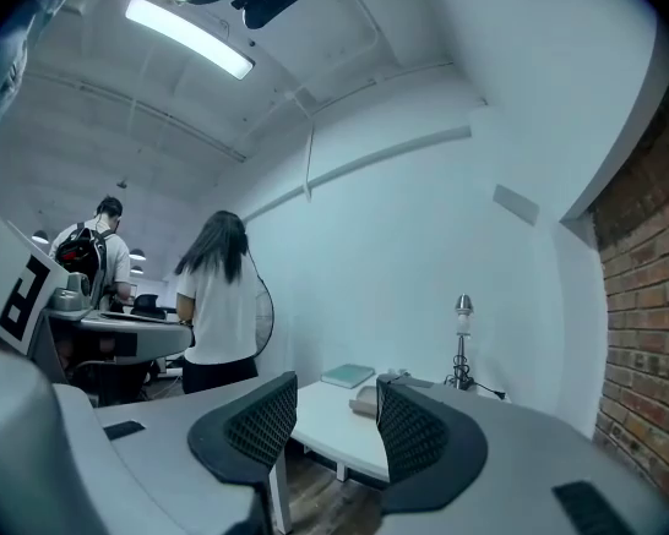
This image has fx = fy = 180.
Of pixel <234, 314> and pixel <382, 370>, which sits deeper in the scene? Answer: Pixel <382, 370>.
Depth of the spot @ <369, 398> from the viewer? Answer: About 508 millimeters.
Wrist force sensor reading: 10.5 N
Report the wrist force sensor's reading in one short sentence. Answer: The wrist force sensor reads 10.5 N.
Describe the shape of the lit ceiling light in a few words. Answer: A long, narrow rectangle
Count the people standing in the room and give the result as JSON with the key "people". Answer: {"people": 2}
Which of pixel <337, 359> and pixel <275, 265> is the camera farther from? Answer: Pixel <275, 265>.
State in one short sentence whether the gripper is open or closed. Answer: The gripper is open.
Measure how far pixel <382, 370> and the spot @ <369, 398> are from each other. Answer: About 375 millimeters.
